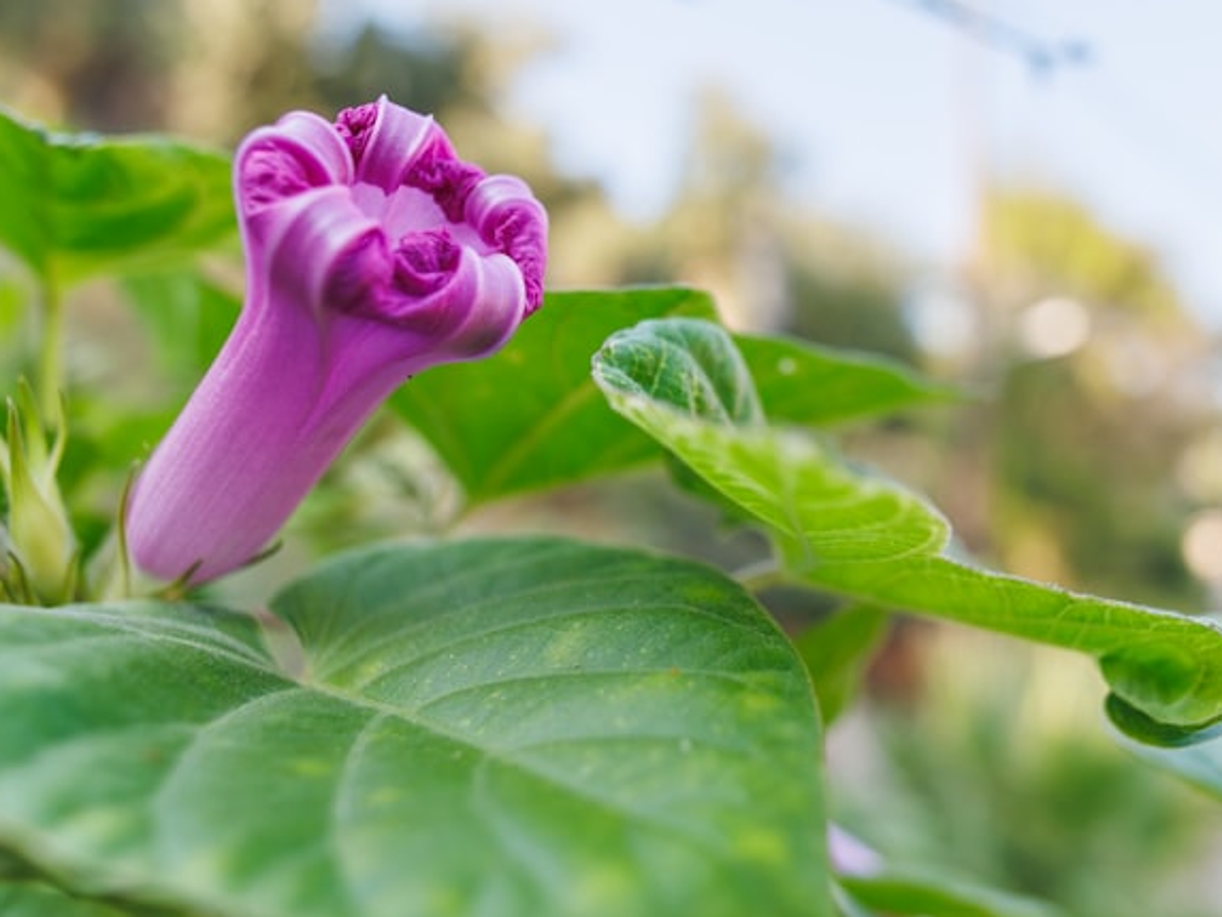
[request] open gripper how much for the flower tube? Tell me briefly.
[reply] The flower tube measures 2.7 cm across.
[request] Tell me the actual length of the flower tube. Tell me briefly.
[reply] The physical length of the flower tube comes to roughly 5.8 cm.
[request] How much distance lies between the flower tube @ (x=333, y=320) and the large green leaf @ (x=901, y=536), point to point? Tell me briefly.
[reply] Between the flower tube @ (x=333, y=320) and the large green leaf @ (x=901, y=536), the distance is 6.6 cm.
